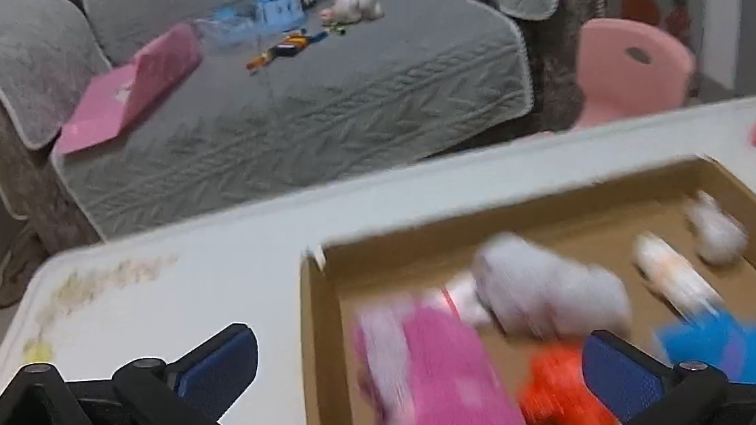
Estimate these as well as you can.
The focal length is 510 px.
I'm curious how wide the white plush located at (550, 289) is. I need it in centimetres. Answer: about 5.1 centimetres
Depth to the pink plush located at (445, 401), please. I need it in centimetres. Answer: about 20.5 centimetres
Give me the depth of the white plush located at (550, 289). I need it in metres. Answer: about 0.278 metres
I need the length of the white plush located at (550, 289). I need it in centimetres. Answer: about 10.2 centimetres
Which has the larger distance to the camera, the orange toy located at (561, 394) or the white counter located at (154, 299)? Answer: the white counter
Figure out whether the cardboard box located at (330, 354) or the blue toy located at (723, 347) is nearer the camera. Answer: the blue toy
